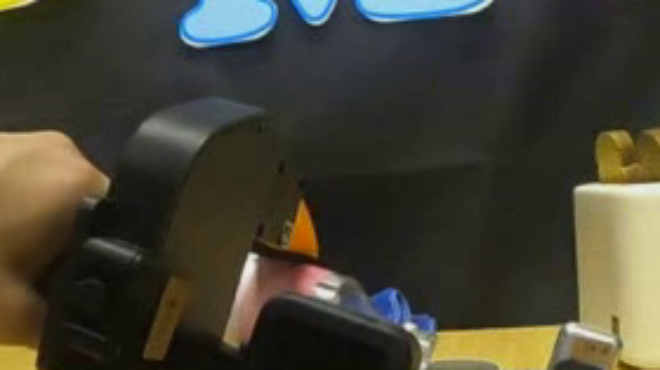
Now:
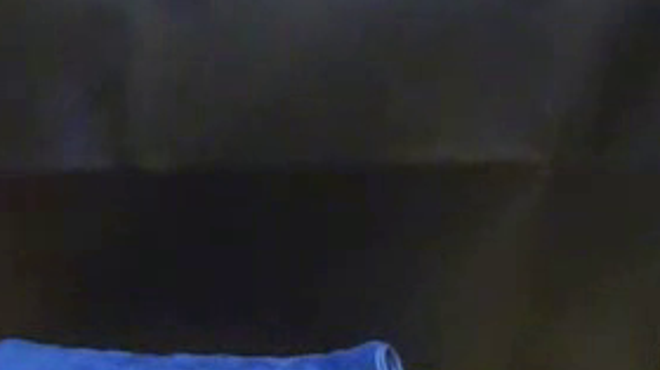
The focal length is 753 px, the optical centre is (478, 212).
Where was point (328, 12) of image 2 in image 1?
[340, 74]
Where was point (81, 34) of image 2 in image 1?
[168, 98]
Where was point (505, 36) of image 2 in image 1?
[456, 81]
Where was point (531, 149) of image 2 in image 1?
[480, 154]
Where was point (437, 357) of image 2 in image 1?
[429, 296]
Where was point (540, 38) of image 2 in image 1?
[480, 81]
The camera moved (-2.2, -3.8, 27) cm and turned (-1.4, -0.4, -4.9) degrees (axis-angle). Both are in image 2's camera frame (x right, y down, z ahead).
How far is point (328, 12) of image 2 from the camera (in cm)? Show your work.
In image 1: (340, 74)
Lens distortion: too large to triangulate
Estimated depth ≈ 50.2 cm
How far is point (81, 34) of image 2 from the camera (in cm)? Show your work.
In image 1: (168, 98)
Lens distortion: too large to triangulate
Estimated depth ≈ 50.1 cm
